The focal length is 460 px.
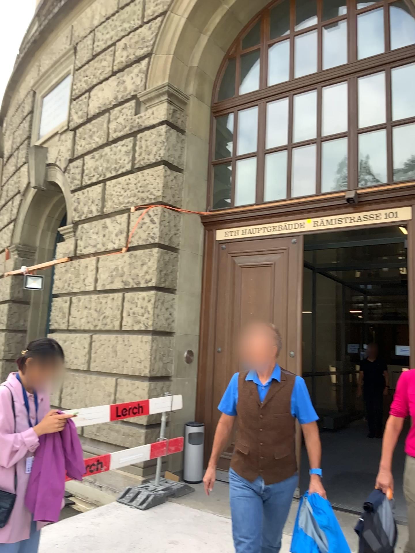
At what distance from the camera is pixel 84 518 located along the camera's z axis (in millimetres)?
4062

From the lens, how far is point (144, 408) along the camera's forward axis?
451cm

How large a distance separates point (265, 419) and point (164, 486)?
2688 mm

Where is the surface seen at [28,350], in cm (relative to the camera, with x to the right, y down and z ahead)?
(-91, 38, 233)

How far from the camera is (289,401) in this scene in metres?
2.68

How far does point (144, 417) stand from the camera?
4.50 metres

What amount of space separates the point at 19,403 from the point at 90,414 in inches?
74.7

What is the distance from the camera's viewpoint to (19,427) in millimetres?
2234

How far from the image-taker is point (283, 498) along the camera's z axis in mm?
2678

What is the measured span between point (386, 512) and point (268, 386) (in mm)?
1007

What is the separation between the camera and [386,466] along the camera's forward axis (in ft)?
9.07

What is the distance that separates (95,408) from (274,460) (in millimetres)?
2081

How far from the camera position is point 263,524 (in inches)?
102

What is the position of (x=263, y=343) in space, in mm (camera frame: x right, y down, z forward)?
(323, 401, 2691)

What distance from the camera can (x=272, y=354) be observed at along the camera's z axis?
272 cm

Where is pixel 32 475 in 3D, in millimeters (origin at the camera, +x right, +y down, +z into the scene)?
(-832, 948, 2178)
